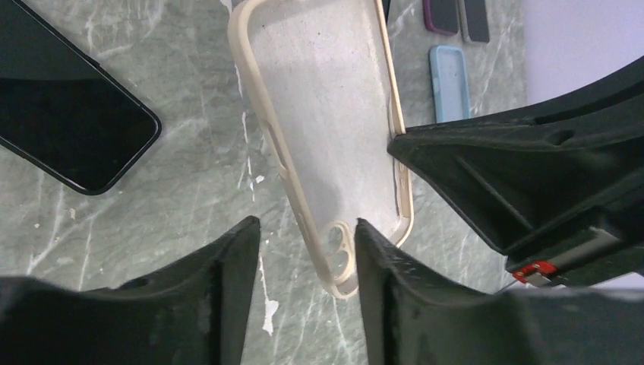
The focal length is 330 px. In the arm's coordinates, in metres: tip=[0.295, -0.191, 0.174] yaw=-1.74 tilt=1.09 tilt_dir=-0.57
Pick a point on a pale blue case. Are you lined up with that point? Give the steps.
Pale blue case: pixel (450, 87)
Spot straight below the gripper: (307, 223)
Gap right in the image ~ 0.348 m
Gap up in the image ~ 0.184 m
Image right, in the arm's axes = (cos(yaw), sin(yaw)) = (cos(-1.74), sin(-1.74)) = (-0.168, -0.986)
Image up, in the arm's axes = (-sin(yaw), cos(yaw)) = (0.986, -0.168)
Move = gap right * image right + gap up * image up = 0.348 * (-0.168, -0.986) + 0.184 * (0.986, -0.168) = (0.123, -0.374) m
New position = tip + move = (0.295, -0.191) + (0.123, -0.374) = (0.418, -0.565) m
Distance to move = sqrt(0.123**2 + (-0.374)**2) = 0.394 m
Lined up (within 0.02 m)? 0.394 >= 0.02, so no
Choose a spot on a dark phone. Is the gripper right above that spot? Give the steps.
Dark phone: pixel (443, 14)
Spot straight below the gripper: (307, 223)
Gap right in the image ~ 0.319 m
Gap up in the image ~ 0.282 m
Image right, in the arm's axes = (cos(yaw), sin(yaw)) = (cos(-1.74), sin(-1.74)) = (-0.168, -0.986)
Image up, in the arm's axes = (-sin(yaw), cos(yaw)) = (0.986, -0.168)
Move = gap right * image right + gap up * image up = 0.319 * (-0.168, -0.986) + 0.282 * (0.986, -0.168) = (0.224, -0.362) m
New position = tip + move = (0.295, -0.191) + (0.224, -0.362) = (0.519, -0.553) m
Distance to move = sqrt(0.224**2 + (-0.362)**2) = 0.426 m
Lined up (within 0.02 m)? 0.426 >= 0.02, so no
